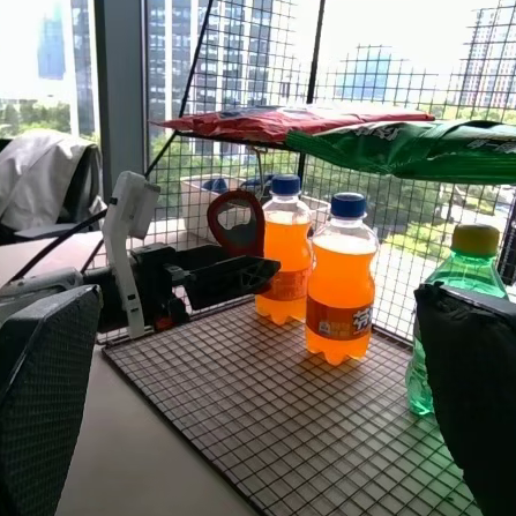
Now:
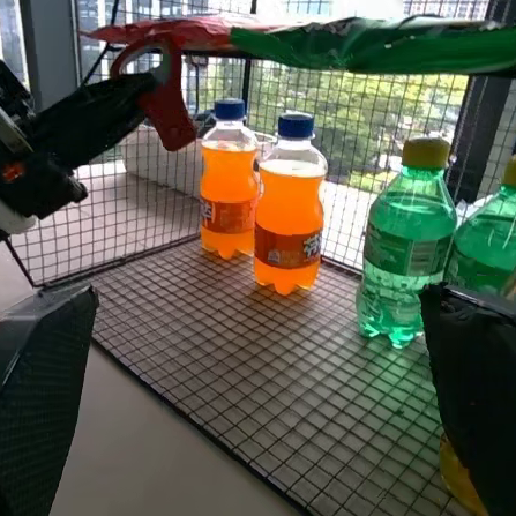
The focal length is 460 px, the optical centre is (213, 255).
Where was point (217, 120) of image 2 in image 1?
[274, 194]
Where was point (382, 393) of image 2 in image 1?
[430, 476]
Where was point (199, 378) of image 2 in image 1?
[247, 445]
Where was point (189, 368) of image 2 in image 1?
[238, 436]
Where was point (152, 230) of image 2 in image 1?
hidden
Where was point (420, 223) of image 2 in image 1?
hidden
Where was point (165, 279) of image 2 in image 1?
[219, 343]
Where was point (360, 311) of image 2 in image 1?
[411, 387]
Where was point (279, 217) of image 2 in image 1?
[331, 290]
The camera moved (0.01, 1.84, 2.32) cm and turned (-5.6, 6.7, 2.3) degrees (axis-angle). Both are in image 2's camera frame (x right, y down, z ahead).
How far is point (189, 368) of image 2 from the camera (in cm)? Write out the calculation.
Match in image 1: (238, 436)
Lens distortion: small
With the camera's turn undone = (238, 436) rotated by (5.6, -6.7, -2.3) degrees = (190, 386)
Disparity in y = 386 - 368 = 18 px
Pixels from centre = 386 - 255 = 131 px
Depth = (focal length × move down - pixels from centre × move ahead) / disparity = (460 × 1.84 - 131 × 2.32) / 18 = (846.4 - 303.92) / 18 = 542.48 / 18 = 30.1 cm
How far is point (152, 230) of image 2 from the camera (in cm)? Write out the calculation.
Match in image 1: hidden, so can't triangulate
Estimated depth ≈ 51.4 cm
